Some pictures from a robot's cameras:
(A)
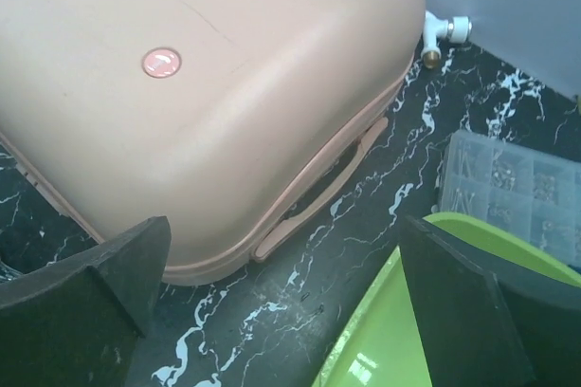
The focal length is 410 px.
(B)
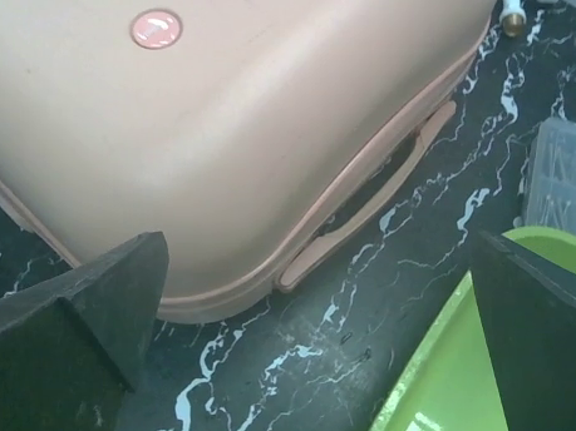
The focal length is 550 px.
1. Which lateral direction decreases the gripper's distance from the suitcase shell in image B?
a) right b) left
b
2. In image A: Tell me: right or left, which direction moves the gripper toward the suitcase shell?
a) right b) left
b
